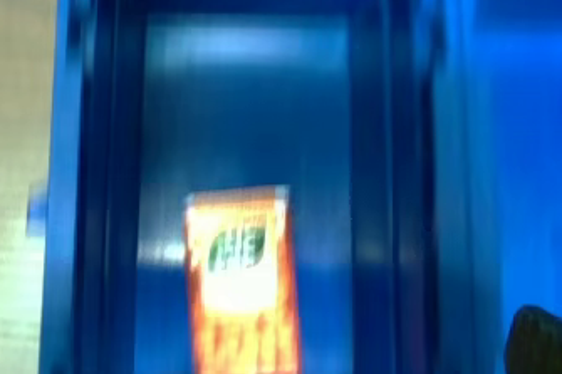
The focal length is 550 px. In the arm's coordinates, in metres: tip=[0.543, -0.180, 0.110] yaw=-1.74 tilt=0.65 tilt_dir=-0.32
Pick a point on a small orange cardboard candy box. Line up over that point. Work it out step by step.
Small orange cardboard candy box: pixel (244, 290)
Where the gripper would land: (223, 297)
Gap right in the picture ≈ 0.006 m
Gap up in the picture ≈ 0.002 m
Picture right, in the arm's axes = (cos(yaw), sin(yaw)) = (cos(-1.74), sin(-1.74)) = (-0.168, -0.986)
Picture up, in the arm's axes = (-sin(yaw), cos(yaw)) = (0.986, -0.168)
Move = gap right × picture right + gap up × picture up = 0.006 × (-0.168, -0.986) + 0.002 × (0.986, -0.168) = (0.001, -0.006) m
Goal = tip + move = (0.543, -0.180) + (0.001, -0.006) = (0.544, -0.186) m
Distance to move = √(0.001² + (-0.006)²) = 0.006 m
Already lined up (within 0.02 m)? 0.006 < 0.02, so yes
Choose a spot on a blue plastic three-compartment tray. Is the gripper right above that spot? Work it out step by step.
Blue plastic three-compartment tray: pixel (86, 86)
Where the gripper would land: (223, 297)
Gap right in the picture ≈ -0.037 m
Gap up in the picture ≈ 0.054 m
Picture right, in the arm's axes = (cos(yaw), sin(yaw)) = (cos(-1.74), sin(-1.74)) = (-0.168, -0.986)
Picture up, in the arm's axes = (-sin(yaw), cos(yaw)) = (0.986, -0.168)
Move = gap right × picture right + gap up × picture up = -0.037 × (-0.168, -0.986) + 0.054 × (0.986, -0.168) = (0.059, 0.027) m
Goal = tip + move = (0.543, -0.180) + (0.059, 0.027) = (0.602, -0.153) m
Distance to move = √(0.059² + 0.027²) = 0.065 m
Lined up (within 0.02 m)? 0.065 ≥ 0.02, so no
